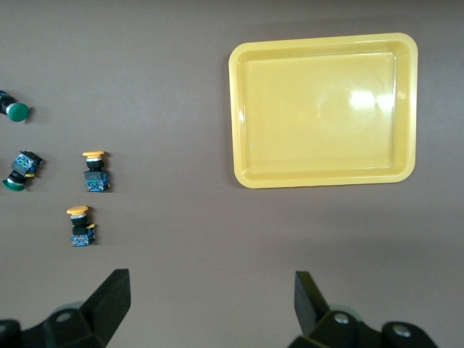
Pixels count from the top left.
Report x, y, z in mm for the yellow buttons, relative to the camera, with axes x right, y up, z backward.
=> -313, -104, -571
